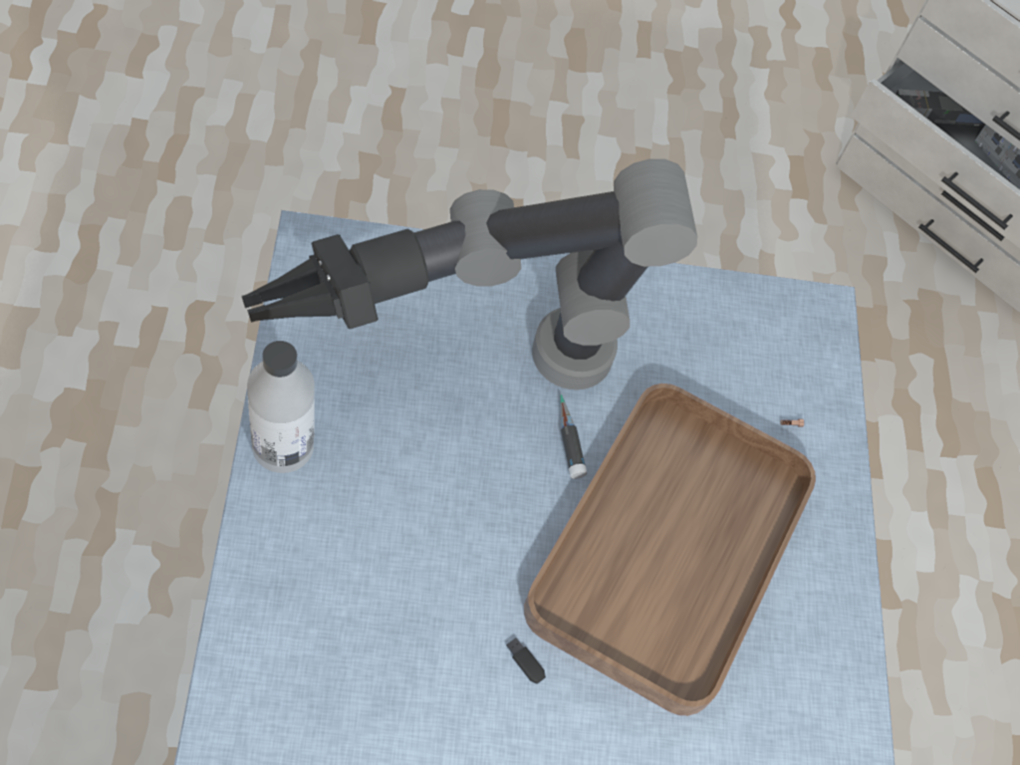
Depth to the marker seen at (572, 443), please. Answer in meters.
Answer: 1.3 metres
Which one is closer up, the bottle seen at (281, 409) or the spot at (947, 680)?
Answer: The bottle seen at (281, 409)
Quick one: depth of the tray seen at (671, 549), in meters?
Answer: 1.3 metres
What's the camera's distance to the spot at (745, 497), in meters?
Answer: 1.3 metres
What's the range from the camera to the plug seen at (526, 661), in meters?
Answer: 1.2 metres
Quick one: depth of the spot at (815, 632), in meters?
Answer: 1.3 metres
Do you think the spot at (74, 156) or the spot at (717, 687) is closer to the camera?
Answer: The spot at (717, 687)
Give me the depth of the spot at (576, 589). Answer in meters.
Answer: 1.2 metres
